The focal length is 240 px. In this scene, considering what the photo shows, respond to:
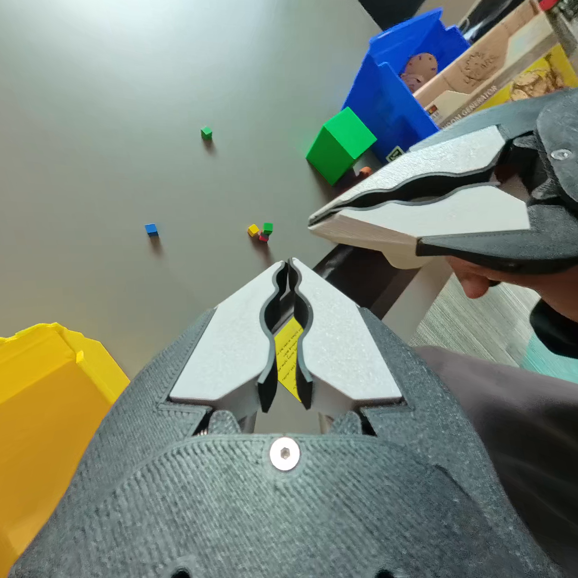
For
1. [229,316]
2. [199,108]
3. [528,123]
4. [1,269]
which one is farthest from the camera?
[199,108]

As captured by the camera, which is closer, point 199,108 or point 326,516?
point 326,516

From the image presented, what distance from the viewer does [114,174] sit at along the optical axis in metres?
0.279

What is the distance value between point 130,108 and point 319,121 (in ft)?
0.887

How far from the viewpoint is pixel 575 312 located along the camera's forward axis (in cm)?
14.4

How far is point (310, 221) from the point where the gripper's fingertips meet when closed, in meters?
0.031

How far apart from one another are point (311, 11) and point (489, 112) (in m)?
0.532

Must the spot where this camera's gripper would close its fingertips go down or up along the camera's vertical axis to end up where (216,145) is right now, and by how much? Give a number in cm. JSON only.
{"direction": "up", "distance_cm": 18.1}

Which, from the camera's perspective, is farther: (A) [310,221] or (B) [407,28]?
(B) [407,28]

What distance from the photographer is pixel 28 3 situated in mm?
286

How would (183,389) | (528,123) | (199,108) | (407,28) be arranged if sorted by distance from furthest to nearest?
(407,28), (199,108), (528,123), (183,389)

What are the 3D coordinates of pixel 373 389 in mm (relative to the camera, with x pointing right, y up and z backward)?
(23, -28, -67)

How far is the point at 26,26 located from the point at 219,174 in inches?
10.33

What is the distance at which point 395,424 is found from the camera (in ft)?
0.195

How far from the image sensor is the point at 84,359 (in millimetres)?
155

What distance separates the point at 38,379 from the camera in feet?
0.720

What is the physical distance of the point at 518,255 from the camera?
9.6cm

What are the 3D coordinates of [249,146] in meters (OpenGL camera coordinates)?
(-0.057, 0.204, -0.346)

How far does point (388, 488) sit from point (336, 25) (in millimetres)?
683

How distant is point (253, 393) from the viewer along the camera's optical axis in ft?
0.225

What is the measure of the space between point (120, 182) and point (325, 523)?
35.1 cm

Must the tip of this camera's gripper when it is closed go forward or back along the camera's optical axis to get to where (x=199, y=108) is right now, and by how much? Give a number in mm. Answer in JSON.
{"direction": "forward", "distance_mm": 179}

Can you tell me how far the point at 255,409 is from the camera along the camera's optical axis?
0.073 m

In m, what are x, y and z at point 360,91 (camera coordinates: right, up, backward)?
(0.109, 0.301, -0.368)

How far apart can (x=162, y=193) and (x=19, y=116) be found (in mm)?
155

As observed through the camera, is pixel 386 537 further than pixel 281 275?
No

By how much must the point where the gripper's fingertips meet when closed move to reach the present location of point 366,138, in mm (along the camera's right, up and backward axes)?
(109, 197, -187)
